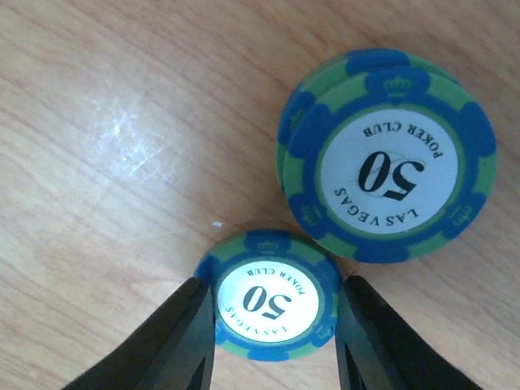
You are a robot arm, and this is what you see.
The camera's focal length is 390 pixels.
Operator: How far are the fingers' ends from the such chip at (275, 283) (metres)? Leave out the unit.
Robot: 0.005
